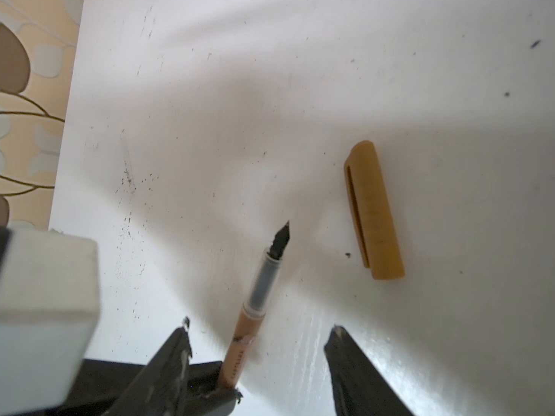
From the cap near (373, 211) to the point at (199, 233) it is 135 mm.
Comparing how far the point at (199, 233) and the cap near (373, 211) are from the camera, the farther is the point at (199, 233).
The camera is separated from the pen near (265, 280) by 125 mm.
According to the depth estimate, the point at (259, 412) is 158 mm from the camera.
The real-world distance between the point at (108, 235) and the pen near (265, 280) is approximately 275 mm.
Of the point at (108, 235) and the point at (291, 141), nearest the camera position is the point at (291, 141).
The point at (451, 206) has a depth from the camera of 108 mm.
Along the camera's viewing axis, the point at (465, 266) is 105 mm out.
